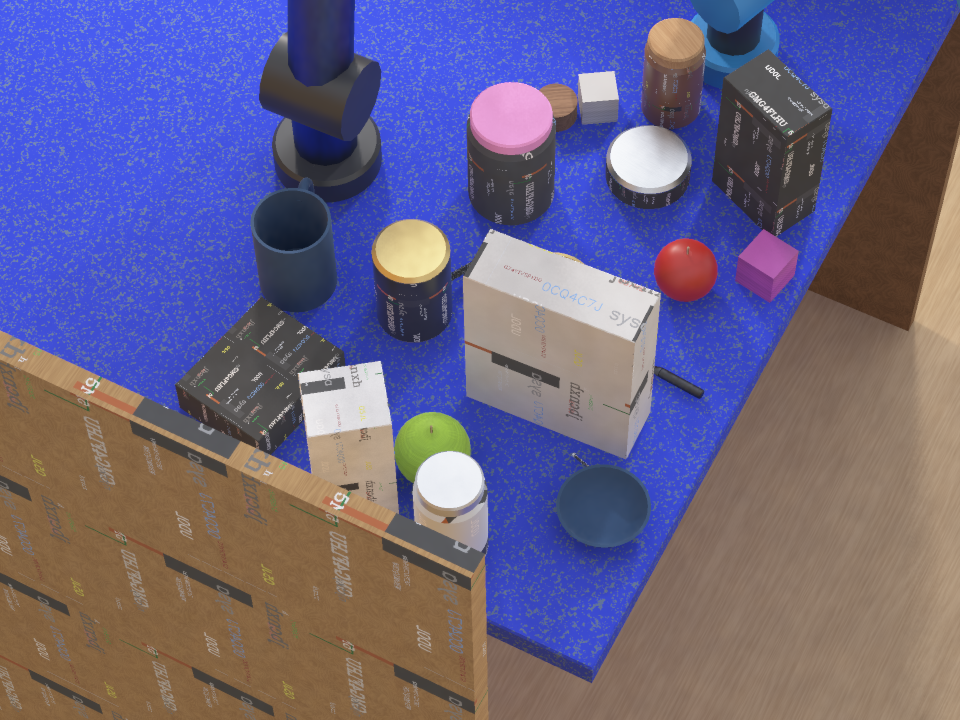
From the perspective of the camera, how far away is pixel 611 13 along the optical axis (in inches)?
104.17

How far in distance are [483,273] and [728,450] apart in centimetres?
109.1

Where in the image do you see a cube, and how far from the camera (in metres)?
(598, 97), 2.540 metres

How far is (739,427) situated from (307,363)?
1035 mm

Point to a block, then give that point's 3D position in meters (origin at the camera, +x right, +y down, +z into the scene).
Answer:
(766, 265), at (0.276, -0.091, 2.422)

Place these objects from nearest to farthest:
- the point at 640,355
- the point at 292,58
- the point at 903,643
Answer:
the point at 640,355, the point at 292,58, the point at 903,643

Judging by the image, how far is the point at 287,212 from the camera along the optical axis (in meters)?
2.432

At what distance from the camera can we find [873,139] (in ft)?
8.378

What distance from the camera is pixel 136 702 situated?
216.8 centimetres

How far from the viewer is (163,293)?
2.463 m

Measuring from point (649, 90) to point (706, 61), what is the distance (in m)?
0.083

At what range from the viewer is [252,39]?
8.637 feet

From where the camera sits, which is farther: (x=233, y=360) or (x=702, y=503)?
(x=702, y=503)

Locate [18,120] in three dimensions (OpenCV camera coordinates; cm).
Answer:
(-47.4, -24.6, 257.9)

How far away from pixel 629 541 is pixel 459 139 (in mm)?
491

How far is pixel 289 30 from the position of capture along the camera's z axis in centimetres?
237.1

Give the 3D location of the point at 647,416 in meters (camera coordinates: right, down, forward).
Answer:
(0.159, 0.054, 2.378)

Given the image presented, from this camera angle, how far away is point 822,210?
250.7 centimetres

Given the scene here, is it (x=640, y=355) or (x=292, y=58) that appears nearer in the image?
(x=640, y=355)
